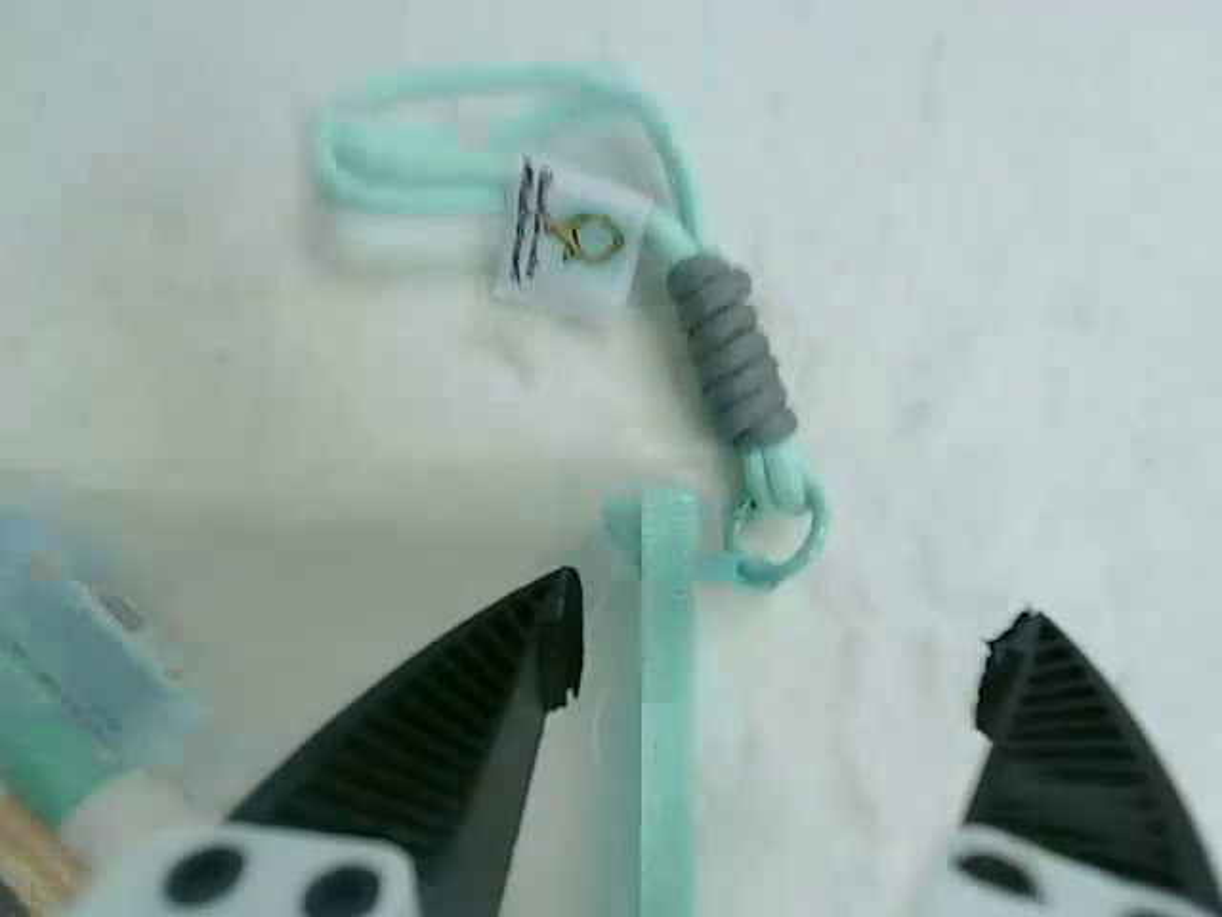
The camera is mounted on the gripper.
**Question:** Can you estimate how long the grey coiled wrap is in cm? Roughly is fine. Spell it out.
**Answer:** Four centimetres.

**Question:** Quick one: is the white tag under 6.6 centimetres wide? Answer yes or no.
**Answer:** Yes.

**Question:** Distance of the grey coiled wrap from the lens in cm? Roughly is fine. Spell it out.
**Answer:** Nineteen centimetres.

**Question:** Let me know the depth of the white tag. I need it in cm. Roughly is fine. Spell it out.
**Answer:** Twenty centimetres.

